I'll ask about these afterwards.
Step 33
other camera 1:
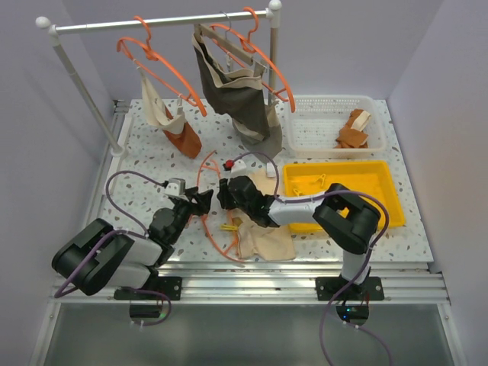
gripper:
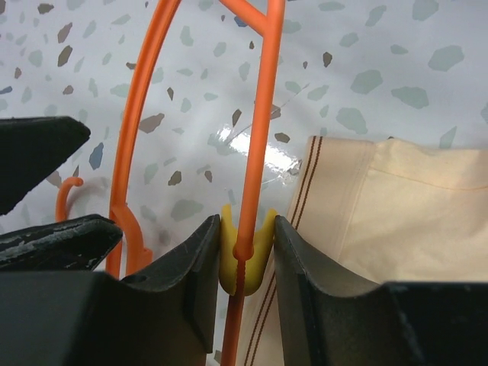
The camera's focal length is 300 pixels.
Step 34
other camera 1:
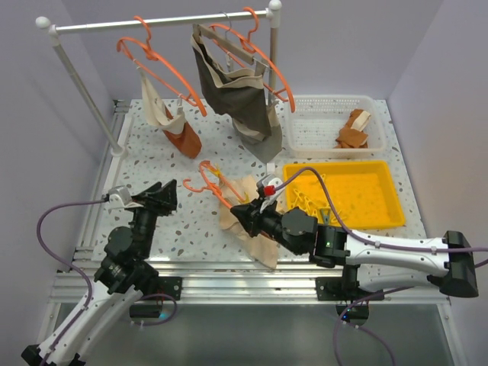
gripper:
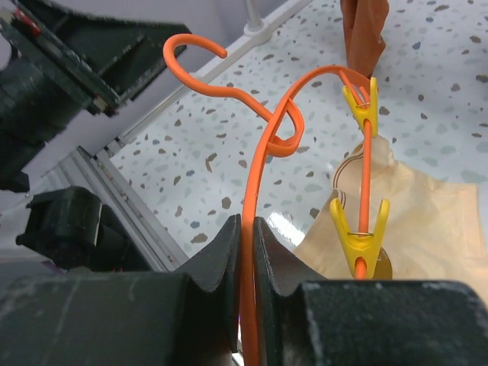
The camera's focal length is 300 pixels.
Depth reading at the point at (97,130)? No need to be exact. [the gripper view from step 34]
63 cm.
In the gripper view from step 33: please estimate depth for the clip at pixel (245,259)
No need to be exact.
12 cm.
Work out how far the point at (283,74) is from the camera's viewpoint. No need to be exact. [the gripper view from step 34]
57 cm.
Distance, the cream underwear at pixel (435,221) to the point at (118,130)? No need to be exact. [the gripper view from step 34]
62 cm.
